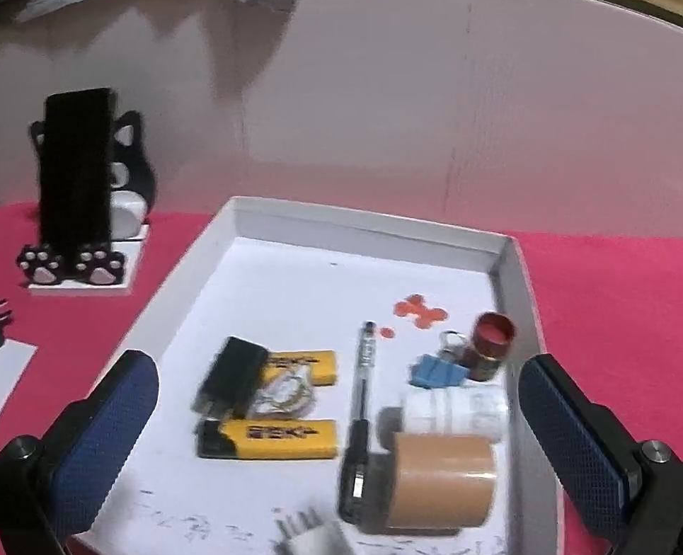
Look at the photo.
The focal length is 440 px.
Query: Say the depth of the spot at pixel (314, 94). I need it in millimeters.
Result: Relative to the camera, the spot at pixel (314, 94) sits at a depth of 348mm.
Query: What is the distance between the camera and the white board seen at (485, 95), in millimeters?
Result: The estimated depth of the white board seen at (485, 95) from the camera is 345mm.
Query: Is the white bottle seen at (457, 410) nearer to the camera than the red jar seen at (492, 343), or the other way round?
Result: Of the red jar seen at (492, 343) and the white bottle seen at (457, 410), the lower depth value goes to the white bottle.
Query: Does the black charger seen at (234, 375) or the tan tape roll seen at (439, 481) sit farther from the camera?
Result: Of the black charger seen at (234, 375) and the tan tape roll seen at (439, 481), the one with the larger depth is the black charger.
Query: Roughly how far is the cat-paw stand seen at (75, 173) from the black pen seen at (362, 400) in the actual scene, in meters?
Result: A straight line from the cat-paw stand seen at (75, 173) to the black pen seen at (362, 400) would be 0.287m long.
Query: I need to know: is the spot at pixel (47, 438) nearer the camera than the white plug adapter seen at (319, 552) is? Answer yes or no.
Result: Yes.
